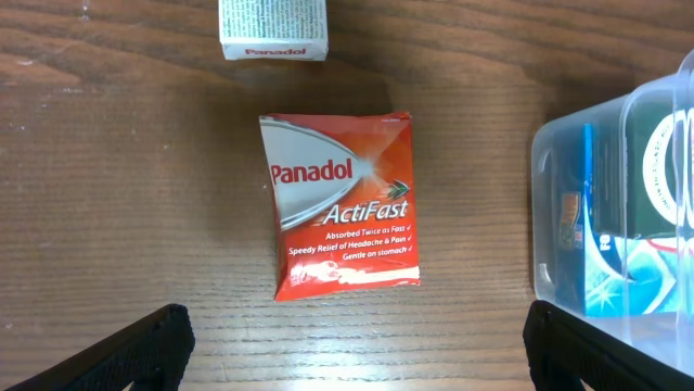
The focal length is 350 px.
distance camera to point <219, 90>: 18.1 centimetres
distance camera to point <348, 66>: 19.1 centimetres
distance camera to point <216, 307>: 18.2 centimetres
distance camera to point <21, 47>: 16.8 centimetres
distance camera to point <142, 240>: 17.7 centimetres
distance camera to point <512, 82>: 20.4 centimetres
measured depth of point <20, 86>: 16.8 centimetres
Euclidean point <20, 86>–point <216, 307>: 14.3 centimetres
